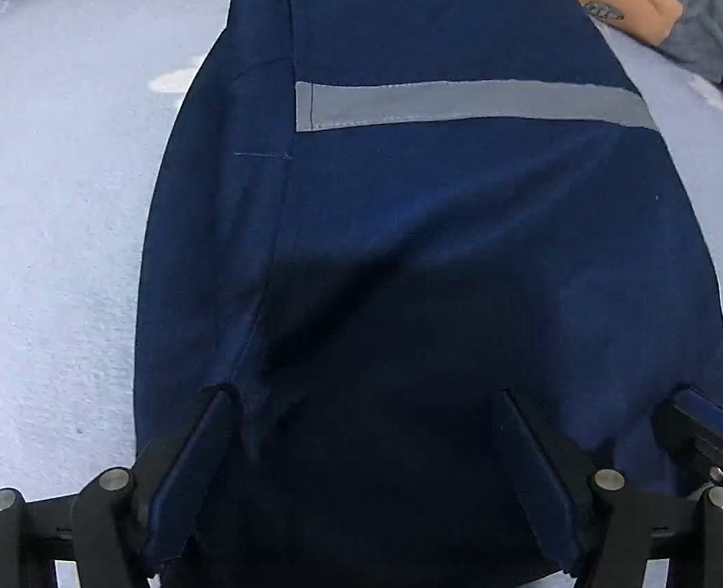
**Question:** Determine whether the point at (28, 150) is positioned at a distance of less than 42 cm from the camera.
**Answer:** Yes

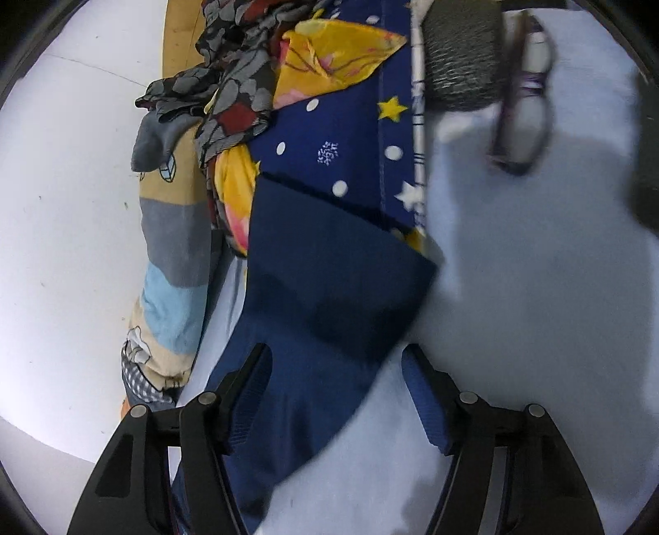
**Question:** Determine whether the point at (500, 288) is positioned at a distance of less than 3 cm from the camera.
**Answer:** No

